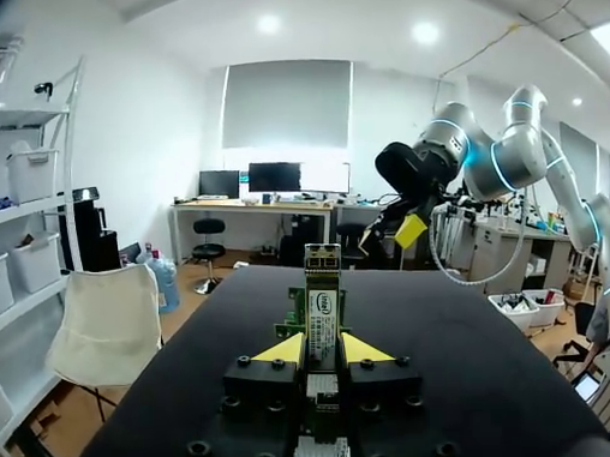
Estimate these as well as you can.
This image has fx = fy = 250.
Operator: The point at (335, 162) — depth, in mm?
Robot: 2901
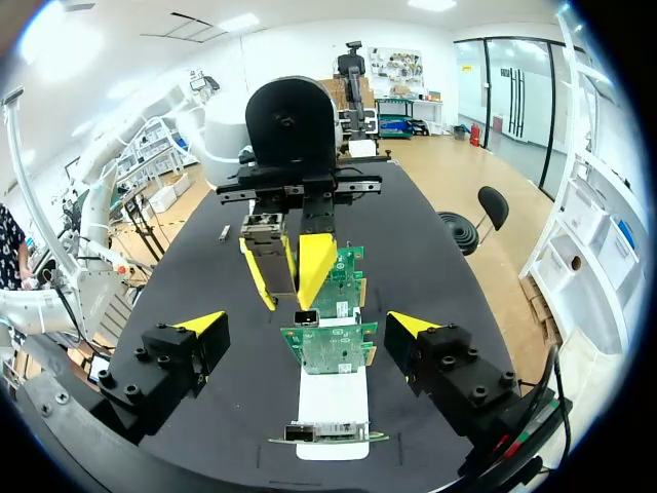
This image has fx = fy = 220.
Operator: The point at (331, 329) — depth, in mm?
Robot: 134
